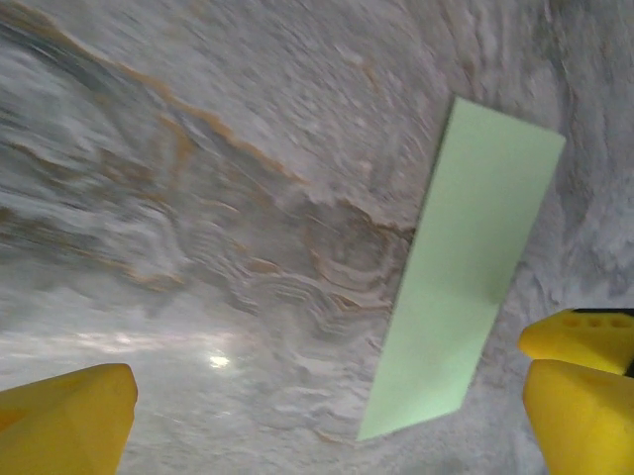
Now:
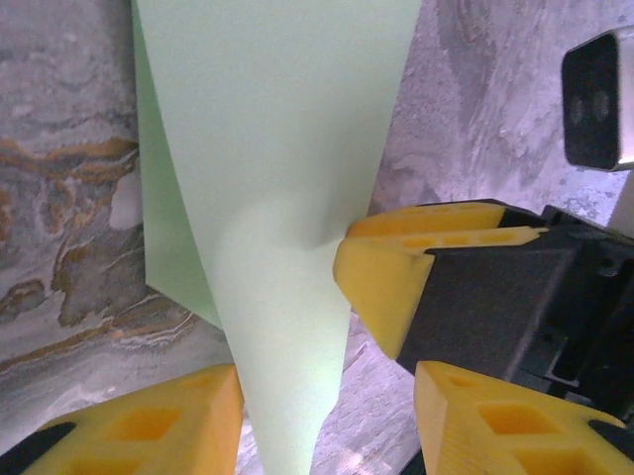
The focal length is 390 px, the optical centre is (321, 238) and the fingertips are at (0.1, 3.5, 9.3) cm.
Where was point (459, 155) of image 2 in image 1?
[559, 259]
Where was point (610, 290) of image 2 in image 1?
out of view
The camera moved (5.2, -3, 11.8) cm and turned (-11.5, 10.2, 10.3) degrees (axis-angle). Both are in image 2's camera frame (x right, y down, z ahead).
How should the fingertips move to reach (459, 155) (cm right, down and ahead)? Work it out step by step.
Match in image 1: (559, 259)
Lens distortion: small, but the parallax is too slight for a reliable depth
Estimated depth ~ 22.5 cm
Right of the camera = (x - centre x) * depth / focal length = (459 - 321) * 22.5 / 390 = 8.0 cm
Down from the camera = (y - centre y) * depth / focal length = (155 - 238) * 22.5 / 390 = -4.8 cm
From the fingertips = (right, down, depth) - fingertips = (8.0, -4.8, 22.5) - (0.1, 3.5, 9.3) = (7.9, -8.3, 13.2) cm
Would closing now pinch that exact spot? no
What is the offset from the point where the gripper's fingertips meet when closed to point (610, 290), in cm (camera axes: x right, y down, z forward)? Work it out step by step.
Match in image 1: out of view, so can't triangulate
Estimated depth ~ 10.7 cm
Right of the camera = (x - centre x) * depth / focal length = (610 - 321) * 10.7 / 390 = 7.9 cm
Down from the camera = (y - centre y) * depth / focal length = (290 - 238) * 10.7 / 390 = 1.4 cm
From the fingertips = (right, down, depth) - fingertips = (7.9, 1.4, 10.7) - (0.1, 3.5, 9.3) = (7.8, -2.1, 1.4) cm
Would closing now pinch that exact spot? no
